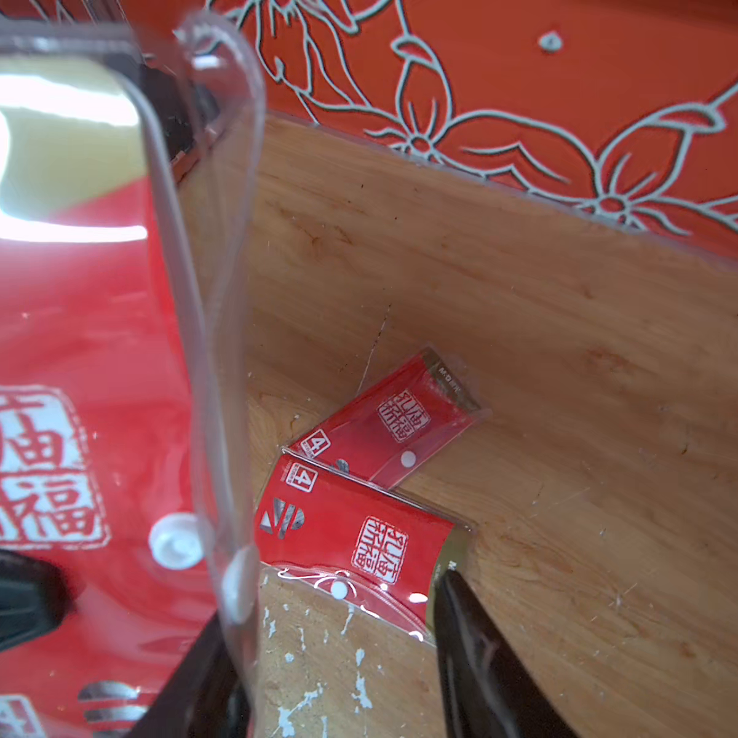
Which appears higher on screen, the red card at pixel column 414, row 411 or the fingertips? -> the red card at pixel column 414, row 411
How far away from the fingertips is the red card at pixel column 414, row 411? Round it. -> 28 cm
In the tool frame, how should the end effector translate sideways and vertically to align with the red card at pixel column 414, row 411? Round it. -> right 5 cm and down 12 cm
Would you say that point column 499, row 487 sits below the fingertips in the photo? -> no
